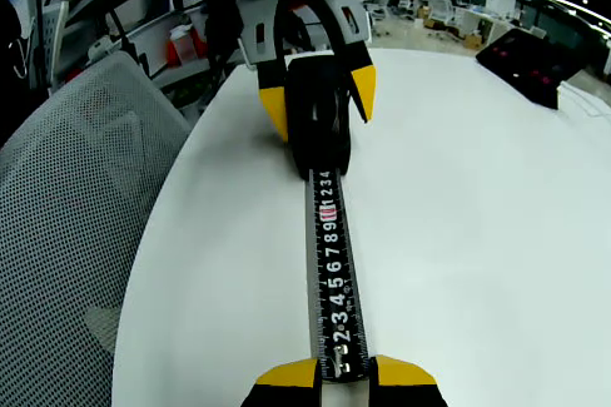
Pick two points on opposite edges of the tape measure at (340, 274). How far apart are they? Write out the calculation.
Actual size ≈ 2.2 cm
Edges: (317, 278), (355, 272)
Size in the image = √((355 - 317)² + (278 - 272)²) = 38 px
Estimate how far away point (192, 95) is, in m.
1.186
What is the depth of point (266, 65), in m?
0.171
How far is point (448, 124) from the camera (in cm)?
25.1
